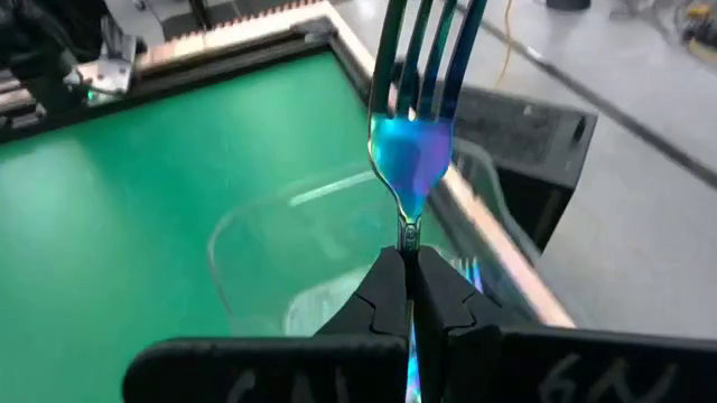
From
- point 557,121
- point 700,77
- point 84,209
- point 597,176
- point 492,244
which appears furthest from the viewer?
point 700,77

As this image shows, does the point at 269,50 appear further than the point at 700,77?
No

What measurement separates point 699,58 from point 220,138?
245.4 cm

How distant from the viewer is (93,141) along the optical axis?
475mm

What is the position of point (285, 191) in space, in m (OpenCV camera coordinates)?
(-0.080, -0.012, 0.387)

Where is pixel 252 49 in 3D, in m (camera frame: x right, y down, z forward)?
(-0.165, -0.235, 0.554)

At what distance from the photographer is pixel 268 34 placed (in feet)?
1.823

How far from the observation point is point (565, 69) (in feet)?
6.272

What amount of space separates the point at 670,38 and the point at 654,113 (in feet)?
2.490

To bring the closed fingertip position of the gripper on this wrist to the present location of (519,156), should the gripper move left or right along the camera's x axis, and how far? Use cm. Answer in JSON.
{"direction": "right", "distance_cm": 32.2}

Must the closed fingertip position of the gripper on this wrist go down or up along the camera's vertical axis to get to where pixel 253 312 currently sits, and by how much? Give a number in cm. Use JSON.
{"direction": "down", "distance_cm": 7.2}

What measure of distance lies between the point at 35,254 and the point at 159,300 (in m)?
0.161

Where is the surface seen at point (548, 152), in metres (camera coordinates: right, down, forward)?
(0.393, -0.106, 0.760)

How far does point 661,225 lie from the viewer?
1237 millimetres

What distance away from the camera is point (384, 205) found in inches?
14.20

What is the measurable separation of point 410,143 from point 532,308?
197 millimetres

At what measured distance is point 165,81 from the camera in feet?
1.701

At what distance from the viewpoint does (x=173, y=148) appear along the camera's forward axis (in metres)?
0.452

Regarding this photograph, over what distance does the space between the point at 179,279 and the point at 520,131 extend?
2.444 feet

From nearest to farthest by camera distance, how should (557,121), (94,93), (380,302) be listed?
1. (380,302)
2. (94,93)
3. (557,121)

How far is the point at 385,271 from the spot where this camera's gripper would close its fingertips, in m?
0.022

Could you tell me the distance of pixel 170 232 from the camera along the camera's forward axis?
0.364 metres

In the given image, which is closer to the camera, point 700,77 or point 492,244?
point 492,244

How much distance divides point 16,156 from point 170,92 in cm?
20.6

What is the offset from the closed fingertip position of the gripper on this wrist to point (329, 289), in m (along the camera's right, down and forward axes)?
(-0.036, 0.053, 0.195)

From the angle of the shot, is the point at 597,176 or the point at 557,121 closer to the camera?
the point at 557,121

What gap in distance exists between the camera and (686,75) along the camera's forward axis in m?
1.769
